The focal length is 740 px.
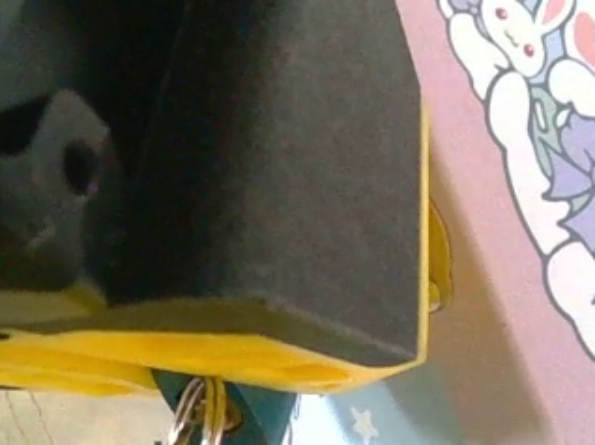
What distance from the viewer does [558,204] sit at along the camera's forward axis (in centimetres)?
10.9

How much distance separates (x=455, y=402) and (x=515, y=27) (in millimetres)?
56

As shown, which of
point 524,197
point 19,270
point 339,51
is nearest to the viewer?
point 19,270

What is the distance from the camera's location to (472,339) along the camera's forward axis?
4.05 inches

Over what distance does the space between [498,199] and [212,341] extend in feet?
0.202

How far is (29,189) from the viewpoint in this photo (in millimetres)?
35

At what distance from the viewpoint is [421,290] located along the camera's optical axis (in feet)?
0.235

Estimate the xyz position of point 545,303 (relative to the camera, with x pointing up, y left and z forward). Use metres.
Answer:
(-0.011, -0.032, 0.102)

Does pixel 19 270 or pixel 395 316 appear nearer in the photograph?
pixel 19 270

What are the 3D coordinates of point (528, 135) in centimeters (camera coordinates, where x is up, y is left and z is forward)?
(1.2, -3.2, 10.9)

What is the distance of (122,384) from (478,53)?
0.067m

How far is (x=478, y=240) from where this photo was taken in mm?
99

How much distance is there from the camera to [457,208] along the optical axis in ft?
0.325

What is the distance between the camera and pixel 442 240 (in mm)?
98

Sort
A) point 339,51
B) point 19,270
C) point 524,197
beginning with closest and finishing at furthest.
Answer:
1. point 19,270
2. point 339,51
3. point 524,197

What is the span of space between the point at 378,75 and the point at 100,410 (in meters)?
0.097

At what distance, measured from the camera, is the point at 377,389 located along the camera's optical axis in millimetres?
123

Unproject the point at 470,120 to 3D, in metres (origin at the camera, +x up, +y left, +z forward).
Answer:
(0.014, -0.023, 0.104)

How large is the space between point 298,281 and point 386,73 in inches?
1.23

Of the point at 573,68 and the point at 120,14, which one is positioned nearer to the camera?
the point at 120,14

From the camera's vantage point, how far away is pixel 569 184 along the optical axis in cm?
11.1

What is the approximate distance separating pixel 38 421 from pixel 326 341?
9.8 centimetres
